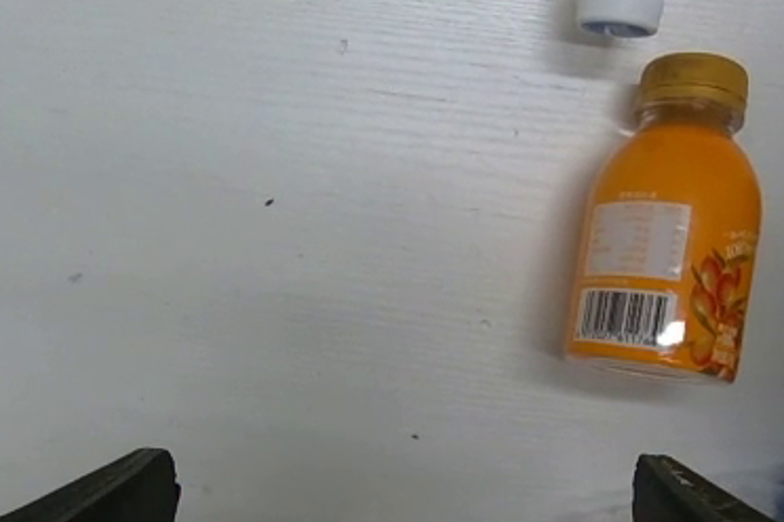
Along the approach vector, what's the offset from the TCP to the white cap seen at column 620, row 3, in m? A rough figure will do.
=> 0.20 m in the pointing direction.
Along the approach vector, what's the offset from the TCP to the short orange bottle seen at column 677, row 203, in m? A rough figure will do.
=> 0.14 m in the pointing direction.
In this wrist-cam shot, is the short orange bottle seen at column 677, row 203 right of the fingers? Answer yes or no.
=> yes
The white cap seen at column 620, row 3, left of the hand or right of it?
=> Going by the photo, right.
